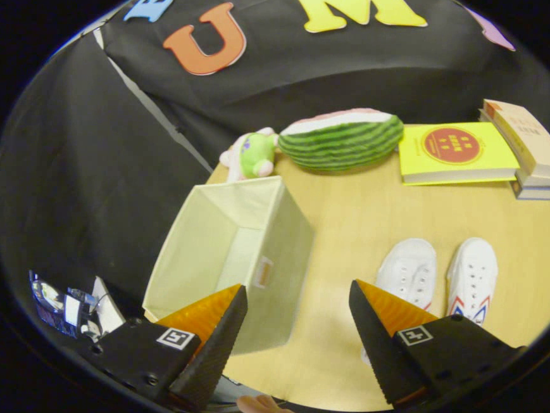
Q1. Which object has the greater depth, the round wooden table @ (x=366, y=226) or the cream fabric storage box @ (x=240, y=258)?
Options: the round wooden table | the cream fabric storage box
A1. the cream fabric storage box

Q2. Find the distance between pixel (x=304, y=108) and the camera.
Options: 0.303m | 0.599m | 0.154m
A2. 0.599m

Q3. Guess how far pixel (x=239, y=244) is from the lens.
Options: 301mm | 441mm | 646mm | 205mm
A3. 441mm

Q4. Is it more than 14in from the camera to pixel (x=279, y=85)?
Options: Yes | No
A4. Yes

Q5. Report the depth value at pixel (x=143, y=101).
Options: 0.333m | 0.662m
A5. 0.662m

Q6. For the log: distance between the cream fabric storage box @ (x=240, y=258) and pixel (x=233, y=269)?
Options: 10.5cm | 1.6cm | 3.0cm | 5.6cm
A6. 3.0cm

